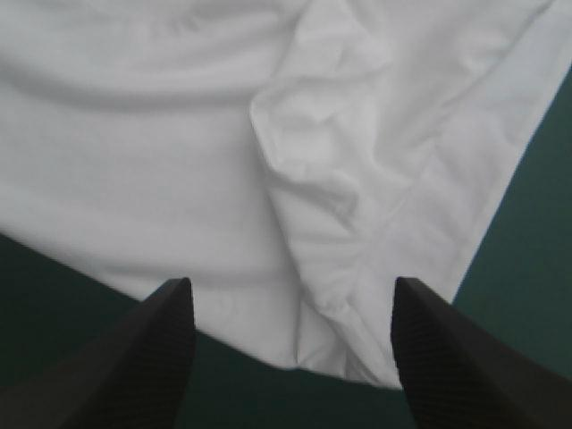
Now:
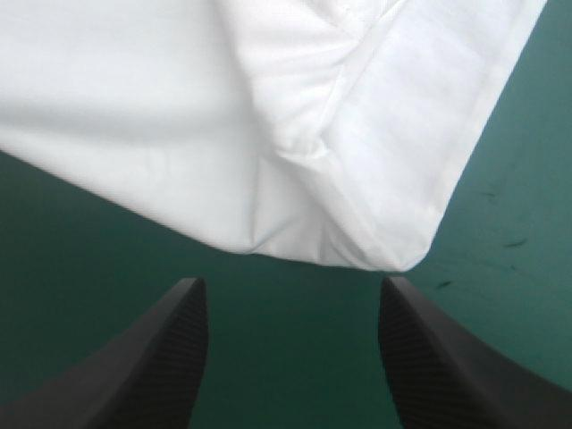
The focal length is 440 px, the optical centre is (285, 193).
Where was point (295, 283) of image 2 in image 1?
[326, 395]
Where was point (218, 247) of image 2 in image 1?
[270, 365]
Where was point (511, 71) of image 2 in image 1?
[475, 251]
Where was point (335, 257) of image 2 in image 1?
[356, 376]
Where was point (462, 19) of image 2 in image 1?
[440, 215]
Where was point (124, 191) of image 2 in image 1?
[204, 321]
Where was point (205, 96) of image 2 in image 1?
[264, 257]
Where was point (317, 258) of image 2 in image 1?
[343, 376]
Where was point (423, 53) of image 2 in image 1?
[415, 235]
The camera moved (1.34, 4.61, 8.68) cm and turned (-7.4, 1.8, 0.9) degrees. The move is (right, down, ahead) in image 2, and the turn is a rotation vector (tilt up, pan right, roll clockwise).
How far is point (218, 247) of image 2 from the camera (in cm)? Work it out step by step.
In image 1: (270, 365)
Lens distortion: small
Without the rotation = (270, 365) rotated by (7.4, -1.8, -0.9) degrees = (259, 303)
Shift in y = 303 - 247 = 56 px
Pixels from centre = 303 - 193 = 110 px
Depth = (focal length * move down - pixels from centre * move ahead) / shift = (440 * 4.61 - 110 * 8.68) / 56 = (2028.4 - 954.8) / 56 = 1073.6 / 56 = 19.2 cm
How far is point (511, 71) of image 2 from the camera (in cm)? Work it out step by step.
In image 1: (475, 251)
Lens distortion: small
Without the rotation = (475, 251) rotated by (7.4, -1.8, -0.9) degrees = (458, 191)
Shift in y = 191 - 71 = 120 px
Pixels from centre = 191 - 193 = -2 px
Depth = (focal length * move down - pixels from centre * move ahead) / shift = (440 * 4.61 - (-2) * 8.68) / 120 = (2028.4 - (-17.36)) / 120 = 2045.76 / 120 = 17.0 cm
